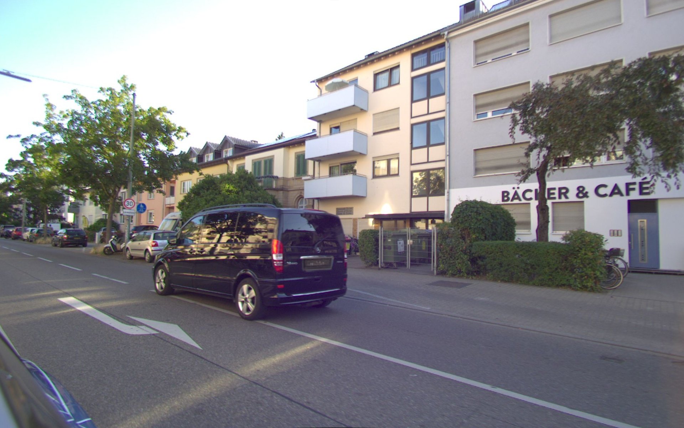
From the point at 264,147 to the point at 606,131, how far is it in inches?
1104

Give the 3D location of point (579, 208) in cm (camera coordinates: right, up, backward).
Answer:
(1048, 16, -1531)

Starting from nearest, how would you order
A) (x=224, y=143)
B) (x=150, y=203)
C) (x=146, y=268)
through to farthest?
(x=146, y=268) → (x=224, y=143) → (x=150, y=203)

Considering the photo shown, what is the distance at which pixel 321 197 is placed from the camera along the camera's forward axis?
76.0 feet

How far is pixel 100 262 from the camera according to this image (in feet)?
54.7

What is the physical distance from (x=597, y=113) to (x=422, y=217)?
11687 mm

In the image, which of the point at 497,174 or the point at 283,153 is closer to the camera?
the point at 497,174

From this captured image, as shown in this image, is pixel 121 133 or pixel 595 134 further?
pixel 121 133

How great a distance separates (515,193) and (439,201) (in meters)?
3.91

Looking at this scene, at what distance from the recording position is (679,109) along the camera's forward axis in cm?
1024

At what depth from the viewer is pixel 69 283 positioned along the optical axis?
30.8ft

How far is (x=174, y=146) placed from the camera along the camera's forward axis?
23839 mm

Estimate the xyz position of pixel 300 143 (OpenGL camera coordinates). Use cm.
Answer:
(-270, 493, -2616)

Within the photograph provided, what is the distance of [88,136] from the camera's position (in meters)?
21.1

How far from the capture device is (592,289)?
8.96 meters

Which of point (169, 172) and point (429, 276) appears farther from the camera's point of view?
point (169, 172)

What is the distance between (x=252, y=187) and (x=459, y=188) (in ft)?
40.5

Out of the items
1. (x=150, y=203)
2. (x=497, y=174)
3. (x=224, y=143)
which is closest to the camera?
(x=497, y=174)

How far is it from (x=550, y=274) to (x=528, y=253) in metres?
0.75

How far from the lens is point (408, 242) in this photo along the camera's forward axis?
40.6 ft

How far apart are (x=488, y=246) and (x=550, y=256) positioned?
1621mm

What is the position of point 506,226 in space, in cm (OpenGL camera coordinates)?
(632, -49, -1321)

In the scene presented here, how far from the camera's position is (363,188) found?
22514mm
